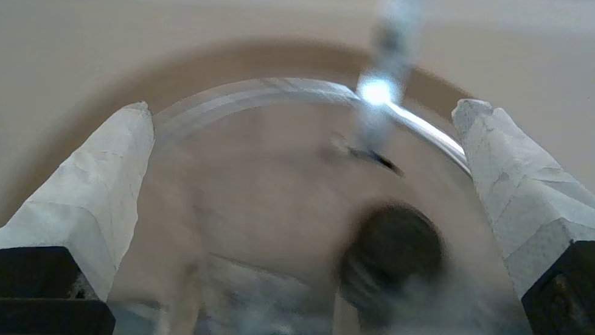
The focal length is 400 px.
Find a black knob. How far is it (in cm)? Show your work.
Pixel: (391, 252)
Edges: (341, 294), (435, 228)
Size in pixels = sqrt((435 - 341)^2 + (294 - 228)^2) = 115 px
Physical size ≈ 5.3 cm
Depth = focal length * physical size / size in pixels = 400 * 5.3 / 115 = 18.4 cm
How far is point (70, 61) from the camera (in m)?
0.247
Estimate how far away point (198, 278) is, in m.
0.181
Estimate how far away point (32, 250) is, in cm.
7.3
